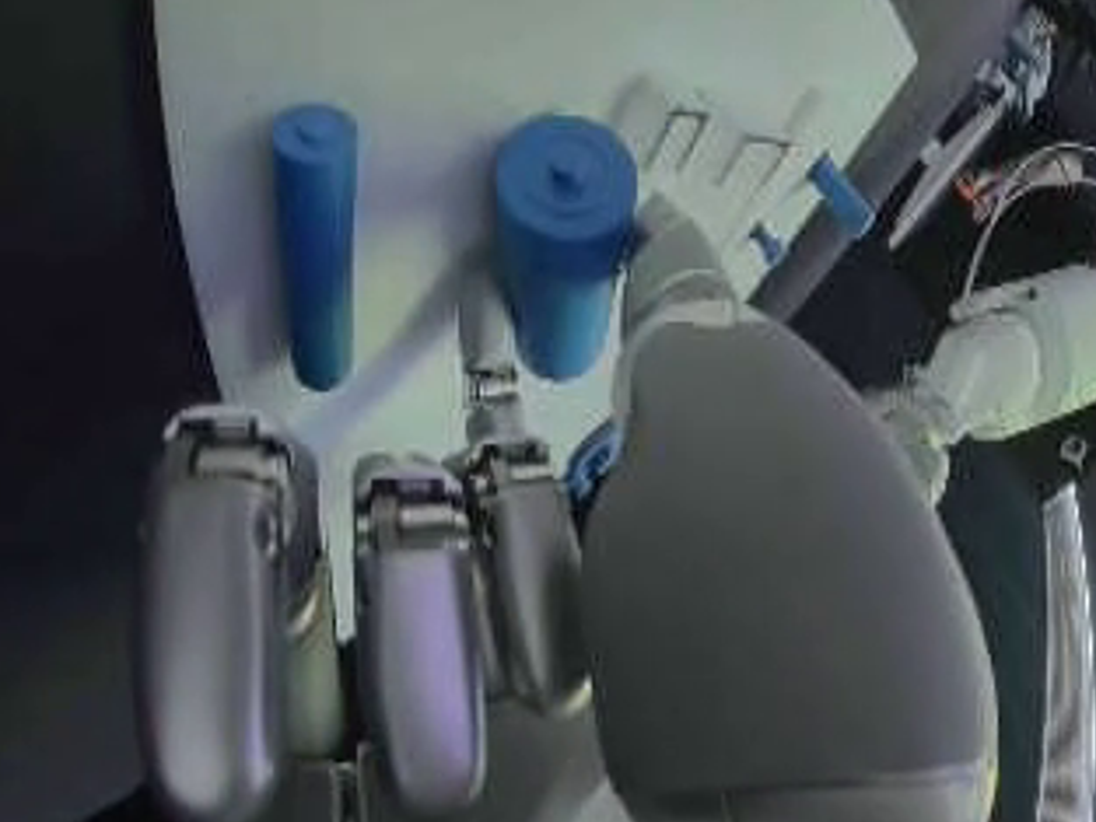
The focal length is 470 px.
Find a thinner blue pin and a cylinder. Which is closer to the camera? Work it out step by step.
Thinner blue pin: at (309, 232), depth ≈ 6.7 cm
Cylinder: at (565, 232), depth ≈ 10.0 cm
Comparison: 6.7 < 10.0
Closer: thinner blue pin
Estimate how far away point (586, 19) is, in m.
0.092
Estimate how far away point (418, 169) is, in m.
0.093
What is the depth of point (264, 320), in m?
0.089
